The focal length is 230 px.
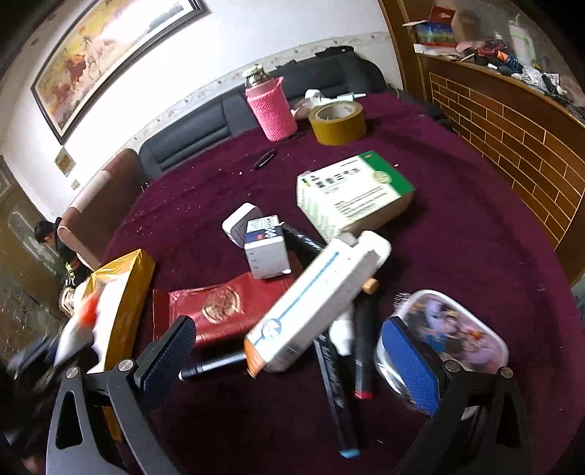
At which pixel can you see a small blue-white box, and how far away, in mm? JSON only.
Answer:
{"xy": [265, 249], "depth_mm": 198}

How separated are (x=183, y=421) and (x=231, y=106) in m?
1.55

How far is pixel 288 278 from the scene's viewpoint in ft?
0.71

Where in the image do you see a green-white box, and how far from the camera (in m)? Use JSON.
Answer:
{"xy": [351, 194], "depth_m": 0.198}

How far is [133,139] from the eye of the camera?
4.689 feet

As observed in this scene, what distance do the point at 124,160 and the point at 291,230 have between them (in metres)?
1.90

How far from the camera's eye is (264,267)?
20.7 centimetres

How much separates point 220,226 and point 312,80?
132.8cm

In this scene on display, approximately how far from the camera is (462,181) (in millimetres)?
224

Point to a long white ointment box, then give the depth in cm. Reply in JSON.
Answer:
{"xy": [314, 303], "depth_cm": 16.4}

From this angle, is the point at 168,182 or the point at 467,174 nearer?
the point at 467,174

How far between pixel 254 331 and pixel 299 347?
0.129 feet

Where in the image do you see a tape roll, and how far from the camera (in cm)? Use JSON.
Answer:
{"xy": [338, 122], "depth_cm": 34.3}

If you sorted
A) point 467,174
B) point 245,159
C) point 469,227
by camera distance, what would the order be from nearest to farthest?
point 469,227 → point 467,174 → point 245,159

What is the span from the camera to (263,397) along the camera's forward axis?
6.64 inches

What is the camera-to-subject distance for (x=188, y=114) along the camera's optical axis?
1.30 m

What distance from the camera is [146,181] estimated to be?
4.850 feet

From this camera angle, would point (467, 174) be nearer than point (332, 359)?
No

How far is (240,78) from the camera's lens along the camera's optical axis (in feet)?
4.07

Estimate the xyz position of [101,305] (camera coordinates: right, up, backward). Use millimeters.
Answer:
(-399, -114, -346)

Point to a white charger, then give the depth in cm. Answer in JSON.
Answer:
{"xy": [238, 223], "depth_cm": 27.3}

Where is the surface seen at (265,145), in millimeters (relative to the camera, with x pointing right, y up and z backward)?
(-55, 252, -487)

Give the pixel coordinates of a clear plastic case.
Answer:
(450, 329)
